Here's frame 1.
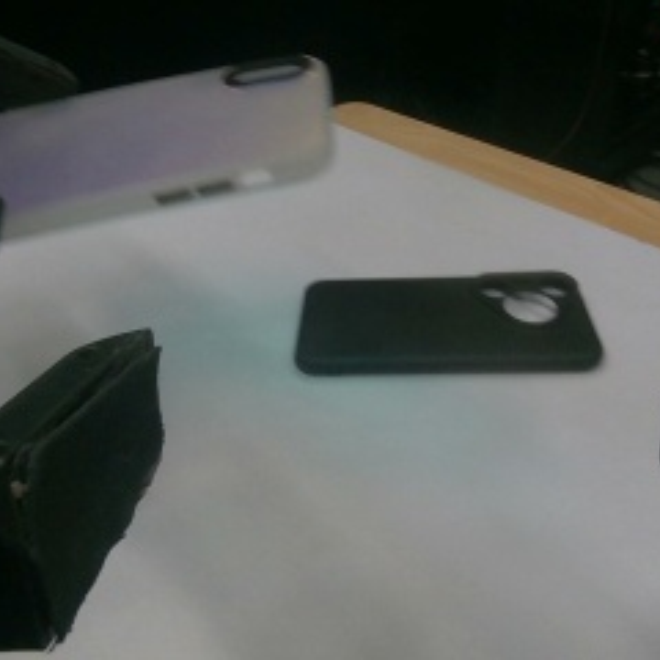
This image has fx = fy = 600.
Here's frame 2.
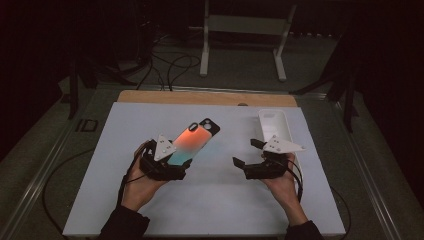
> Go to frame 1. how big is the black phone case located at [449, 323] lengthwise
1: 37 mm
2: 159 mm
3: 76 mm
2
